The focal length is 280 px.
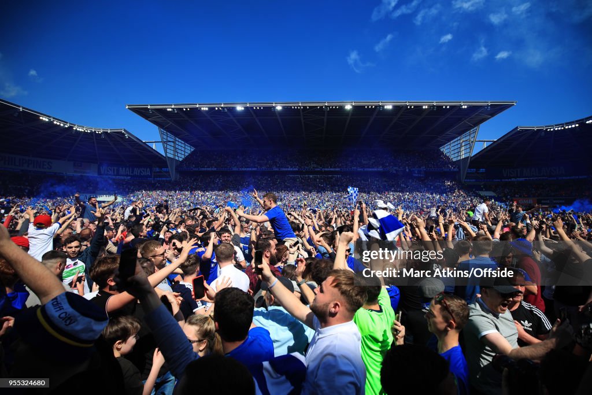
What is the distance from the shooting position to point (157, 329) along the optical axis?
142 cm

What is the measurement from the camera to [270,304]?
3.15 meters

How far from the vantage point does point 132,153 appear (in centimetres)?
3591

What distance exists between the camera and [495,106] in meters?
25.8

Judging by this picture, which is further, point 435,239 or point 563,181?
point 563,181

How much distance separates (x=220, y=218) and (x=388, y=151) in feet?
113

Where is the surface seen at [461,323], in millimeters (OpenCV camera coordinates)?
(1265, 966, 2168)

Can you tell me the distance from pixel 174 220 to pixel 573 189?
4312 centimetres

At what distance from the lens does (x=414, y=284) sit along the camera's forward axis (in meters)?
3.44

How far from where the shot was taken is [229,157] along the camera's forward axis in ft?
126

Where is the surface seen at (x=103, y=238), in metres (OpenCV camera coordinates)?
(-3.29, 0.70, 4.83)

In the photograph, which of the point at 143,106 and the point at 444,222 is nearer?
the point at 444,222

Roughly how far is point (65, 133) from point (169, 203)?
12554 millimetres

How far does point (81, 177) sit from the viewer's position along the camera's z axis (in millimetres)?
36688

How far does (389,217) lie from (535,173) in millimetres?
43729

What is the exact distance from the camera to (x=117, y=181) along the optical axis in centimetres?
3781

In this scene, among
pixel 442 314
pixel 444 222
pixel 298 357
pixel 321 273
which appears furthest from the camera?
pixel 444 222

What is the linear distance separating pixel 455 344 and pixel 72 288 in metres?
4.28

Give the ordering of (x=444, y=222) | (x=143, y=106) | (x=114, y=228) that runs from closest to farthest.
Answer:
(x=114, y=228) < (x=444, y=222) < (x=143, y=106)

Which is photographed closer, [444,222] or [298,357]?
[298,357]

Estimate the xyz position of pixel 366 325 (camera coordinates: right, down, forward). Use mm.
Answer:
(576, 1048, 2320)

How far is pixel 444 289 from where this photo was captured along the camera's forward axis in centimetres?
369

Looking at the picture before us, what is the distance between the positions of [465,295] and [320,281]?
188cm
